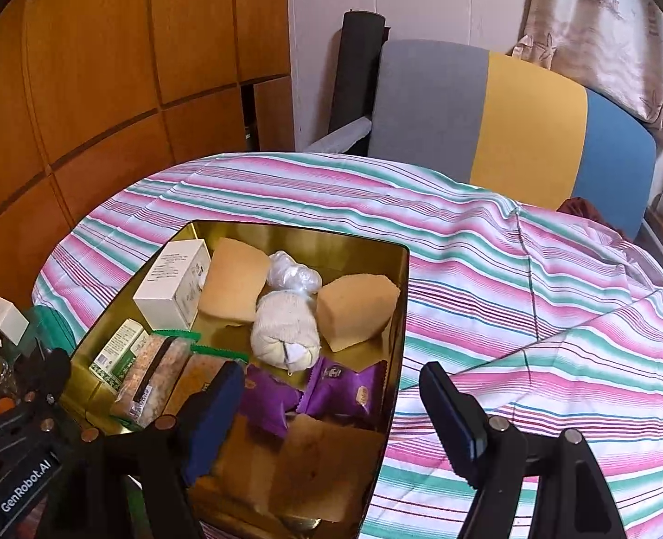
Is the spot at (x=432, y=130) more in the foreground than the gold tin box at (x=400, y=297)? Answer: no
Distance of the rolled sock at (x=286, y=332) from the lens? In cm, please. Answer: 21.5
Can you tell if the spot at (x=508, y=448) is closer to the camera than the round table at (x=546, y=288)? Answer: yes
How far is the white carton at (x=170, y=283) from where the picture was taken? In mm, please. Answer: 243
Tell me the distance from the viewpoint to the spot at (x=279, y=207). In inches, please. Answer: 17.3
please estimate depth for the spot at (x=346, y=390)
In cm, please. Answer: 18.6
